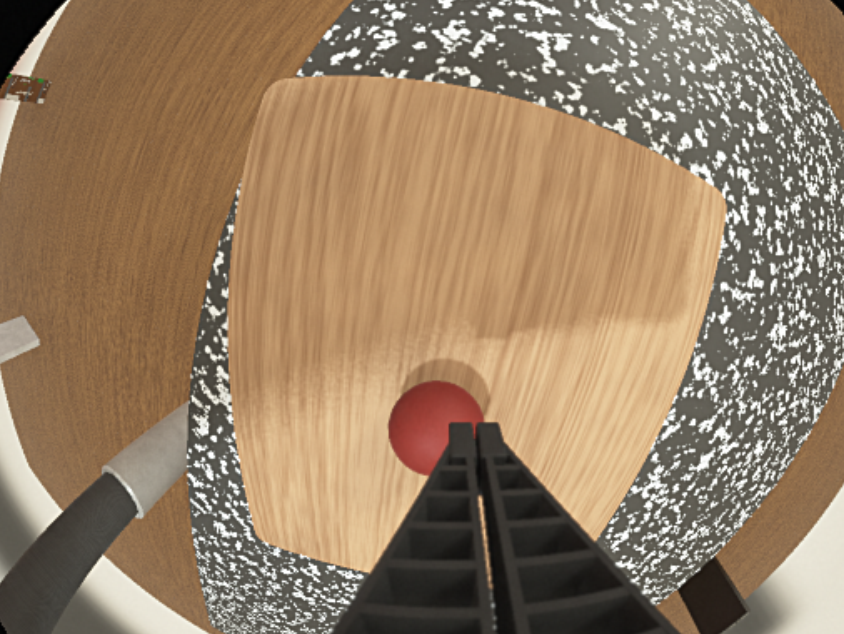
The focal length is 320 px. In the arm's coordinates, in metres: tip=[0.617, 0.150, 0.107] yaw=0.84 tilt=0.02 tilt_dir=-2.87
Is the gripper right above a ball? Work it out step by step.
Ball: at (429, 422)
Going straight down, the gripper lands at: (463, 354)
Error right in the picture ≈ -0.018 m
Error up in the picture ≈ -0.020 m
Picture right, in the arm's axes = (cos(yaw), sin(yaw)) = (cos(0.84), sin(0.84)) = (0.667, 0.745)
Picture up, in the arm's axes = (-sin(yaw), cos(yaw)) = (-0.745, 0.667)
Move = error right × picture right + error up × picture up = -0.018 × (0.667, 0.745) + (-0.020) × (-0.745, 0.667) = (0.003, -0.027) m
Target = tip + move = (0.617, 0.150) + (0.003, -0.027) = (0.620, 0.123) m
Distance to move = √(0.003² + (-0.027)²) = 0.027 m
Lined up (within 0.02 m)? 0.027 ≥ 0.02, so no
